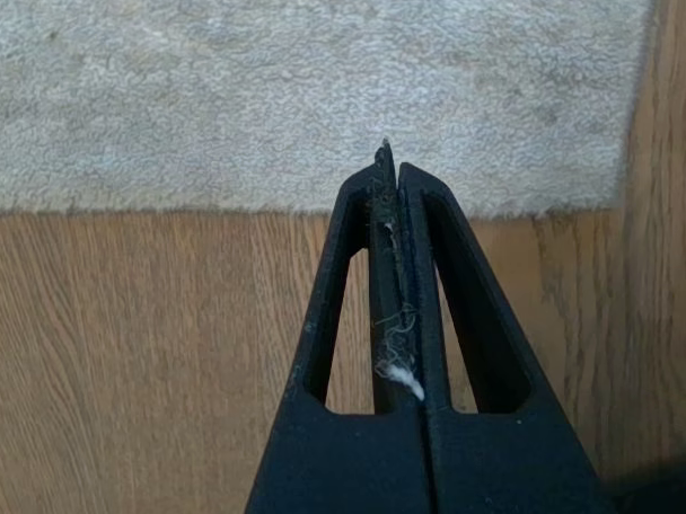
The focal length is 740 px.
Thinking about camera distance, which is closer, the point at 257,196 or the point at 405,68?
the point at 405,68

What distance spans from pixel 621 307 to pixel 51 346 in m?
0.408

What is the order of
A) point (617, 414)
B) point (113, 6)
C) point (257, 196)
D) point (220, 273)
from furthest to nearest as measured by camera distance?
point (617, 414) → point (220, 273) → point (257, 196) → point (113, 6)

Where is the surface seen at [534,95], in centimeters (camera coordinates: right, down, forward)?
(11.1, -9.4, 42.2)

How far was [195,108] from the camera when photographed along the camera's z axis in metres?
0.439

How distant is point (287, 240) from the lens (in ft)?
1.605

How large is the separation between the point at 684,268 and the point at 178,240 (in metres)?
0.341

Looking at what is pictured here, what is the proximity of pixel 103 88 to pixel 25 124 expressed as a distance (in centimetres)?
5.7

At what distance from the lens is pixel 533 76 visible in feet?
1.372

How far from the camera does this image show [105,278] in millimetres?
504

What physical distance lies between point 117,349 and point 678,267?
397 millimetres

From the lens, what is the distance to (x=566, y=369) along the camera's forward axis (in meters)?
0.531

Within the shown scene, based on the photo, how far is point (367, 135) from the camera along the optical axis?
0.437 m

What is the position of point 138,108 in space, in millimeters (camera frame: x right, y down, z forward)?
(-126, -91, 440)

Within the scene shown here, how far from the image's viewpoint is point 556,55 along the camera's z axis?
414mm

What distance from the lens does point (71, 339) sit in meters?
0.528

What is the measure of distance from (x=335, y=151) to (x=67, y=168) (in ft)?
0.565

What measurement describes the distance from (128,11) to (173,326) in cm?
22.0

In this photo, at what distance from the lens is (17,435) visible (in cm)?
57.0

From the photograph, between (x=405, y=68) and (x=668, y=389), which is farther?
(x=668, y=389)

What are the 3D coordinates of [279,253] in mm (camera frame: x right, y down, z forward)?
(-44, -2, 493)

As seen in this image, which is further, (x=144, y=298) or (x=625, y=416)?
(x=625, y=416)

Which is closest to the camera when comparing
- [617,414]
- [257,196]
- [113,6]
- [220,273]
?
[113,6]
